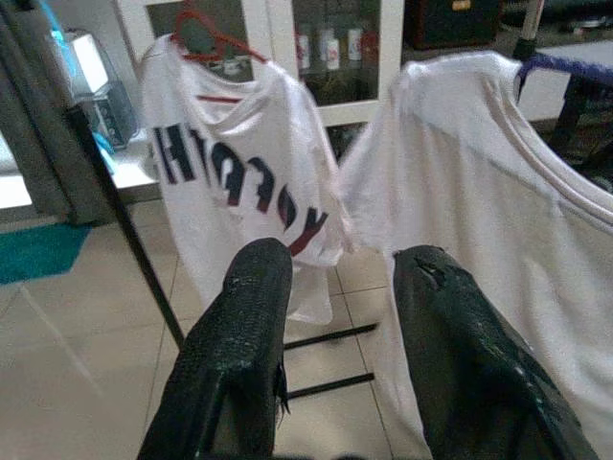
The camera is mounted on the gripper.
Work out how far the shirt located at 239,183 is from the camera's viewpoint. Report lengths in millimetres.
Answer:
It's roughly 587 mm from the lens.
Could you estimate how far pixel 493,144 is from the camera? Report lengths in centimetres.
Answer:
Depth: 37 cm.
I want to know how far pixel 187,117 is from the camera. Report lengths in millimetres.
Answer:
Around 566 mm.
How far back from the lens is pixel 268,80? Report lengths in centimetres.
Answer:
47 cm.
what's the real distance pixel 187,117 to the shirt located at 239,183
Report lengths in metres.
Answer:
roughly 0.12 m
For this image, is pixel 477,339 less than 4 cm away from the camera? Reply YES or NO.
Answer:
NO
